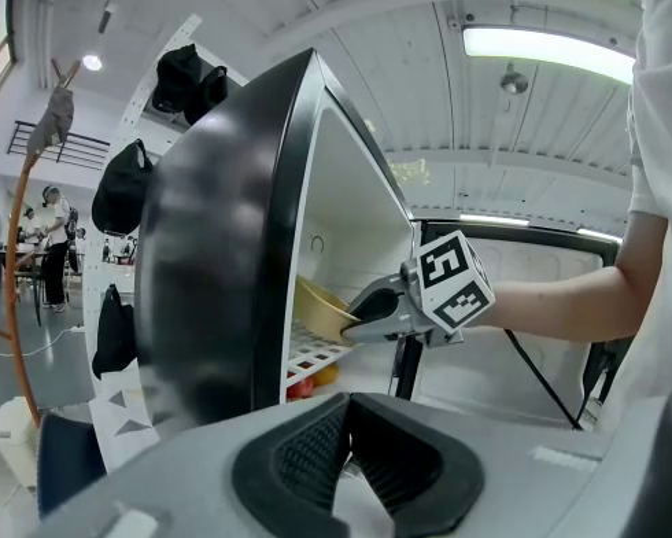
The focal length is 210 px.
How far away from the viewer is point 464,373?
0.348 meters

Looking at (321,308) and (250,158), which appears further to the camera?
(321,308)

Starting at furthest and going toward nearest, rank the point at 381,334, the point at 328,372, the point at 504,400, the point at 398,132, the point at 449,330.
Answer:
the point at 398,132 → the point at 328,372 → the point at 504,400 → the point at 381,334 → the point at 449,330

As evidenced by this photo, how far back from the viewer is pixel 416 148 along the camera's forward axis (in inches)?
99.64

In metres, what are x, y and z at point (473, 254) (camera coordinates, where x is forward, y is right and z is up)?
(0.192, 0.144, 0.018)

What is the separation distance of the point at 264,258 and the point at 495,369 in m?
0.460

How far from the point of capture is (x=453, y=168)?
2.605 meters

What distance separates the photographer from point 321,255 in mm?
520

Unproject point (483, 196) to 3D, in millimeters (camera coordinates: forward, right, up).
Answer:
(3120, 2572, 1348)

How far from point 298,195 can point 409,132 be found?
2829 millimetres

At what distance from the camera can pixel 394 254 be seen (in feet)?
1.517

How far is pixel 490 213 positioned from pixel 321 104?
474.0cm

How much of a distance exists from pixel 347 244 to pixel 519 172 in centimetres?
320.9

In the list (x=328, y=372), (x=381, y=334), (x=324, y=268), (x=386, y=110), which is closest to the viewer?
(x=381, y=334)

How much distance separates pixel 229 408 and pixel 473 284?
0.723ft

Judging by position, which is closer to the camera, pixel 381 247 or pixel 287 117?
pixel 287 117

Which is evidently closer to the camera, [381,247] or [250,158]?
[250,158]

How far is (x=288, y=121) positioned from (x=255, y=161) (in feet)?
0.098

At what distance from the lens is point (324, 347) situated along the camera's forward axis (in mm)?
290

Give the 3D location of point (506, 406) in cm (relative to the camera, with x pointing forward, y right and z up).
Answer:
(28.4, 34.7, -27.3)

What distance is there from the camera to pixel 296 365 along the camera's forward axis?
221 mm

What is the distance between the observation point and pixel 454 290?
176 mm

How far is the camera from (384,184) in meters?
0.262
